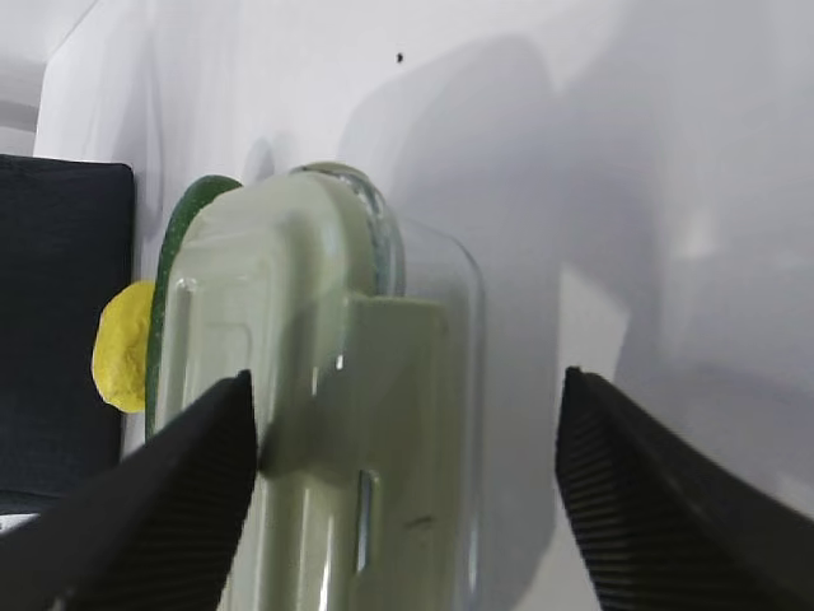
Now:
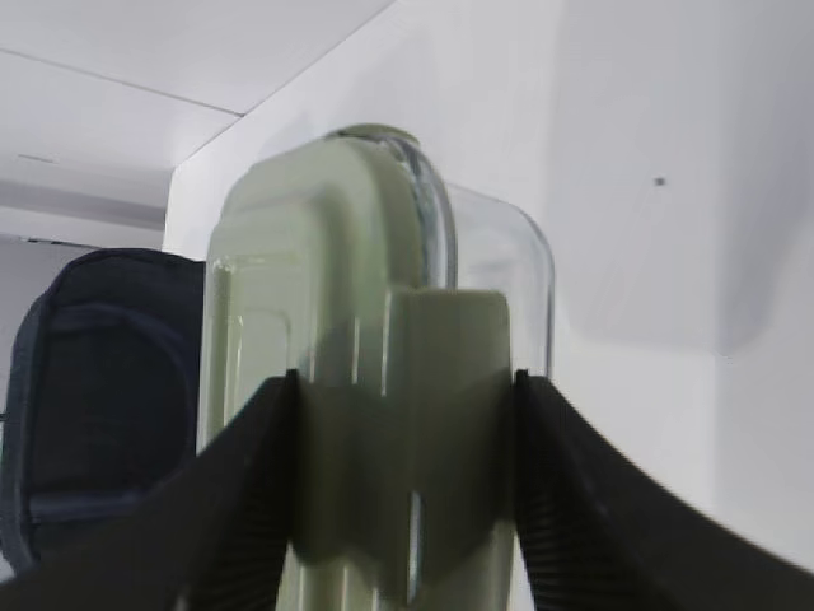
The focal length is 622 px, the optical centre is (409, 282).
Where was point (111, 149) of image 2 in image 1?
out of view
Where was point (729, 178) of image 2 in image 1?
[452, 52]
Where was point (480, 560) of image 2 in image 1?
moved
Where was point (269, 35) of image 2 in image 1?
out of view
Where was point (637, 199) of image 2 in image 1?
[379, 80]
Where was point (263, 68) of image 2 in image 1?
out of view
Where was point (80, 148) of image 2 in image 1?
out of view
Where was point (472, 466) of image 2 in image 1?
moved
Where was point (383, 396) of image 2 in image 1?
moved
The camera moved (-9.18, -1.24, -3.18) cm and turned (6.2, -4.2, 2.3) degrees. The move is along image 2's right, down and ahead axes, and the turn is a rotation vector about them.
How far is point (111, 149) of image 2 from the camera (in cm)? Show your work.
In image 1: out of view, so can't triangulate
Estimated depth ≈ 91.8 cm
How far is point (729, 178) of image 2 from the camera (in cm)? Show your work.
In image 1: (452, 52)
Lens distortion: small
Without the rotation = (452, 52) rotated by (-6.2, 4.2, -2.3) degrees = (488, 122)
Disparity in x = 488 − 729 = -241 px
Pixels from centre = 488 − 409 = 79 px
Depth = (focal length × move right − pixels from centre × move ahead) ÷ disparity = (622 × (-9.18) − 79 × (-3.18)) ÷ (-241) = (-5709.96 − (-251.22)) ÷ (-241) = -5458.74 ÷ (-241) = 22.7 cm
